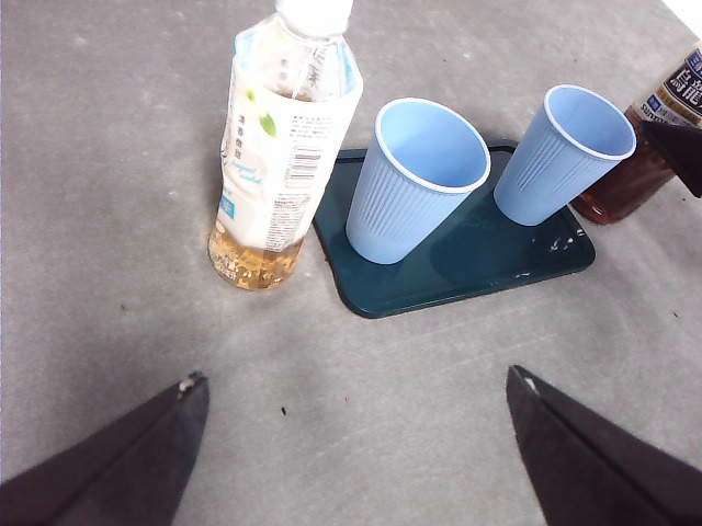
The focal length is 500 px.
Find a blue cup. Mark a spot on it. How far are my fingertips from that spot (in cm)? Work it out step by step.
Where the fingertips would meet: at (363, 383), depth ≈ 12.3 cm
Blue cup: at (428, 158), depth ≈ 37.7 cm
Forward = object depth - fingertip depth = 37.7 - 12.3 = 25.4 cm
Right of the fingertips ≈ 5.1 cm
Down from the fingertips ≈ -11.0 cm
Straight-line distance = √(forward² + right² + down²) = √(25.4² + 5.1² + (-11.0)²) = 28.1 cm
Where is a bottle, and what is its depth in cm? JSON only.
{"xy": [296, 87], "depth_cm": 22.7}
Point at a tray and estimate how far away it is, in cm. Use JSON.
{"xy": [478, 252], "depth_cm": 43.6}
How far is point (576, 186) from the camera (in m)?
0.42
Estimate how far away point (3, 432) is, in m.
0.27
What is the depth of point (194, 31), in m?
0.48
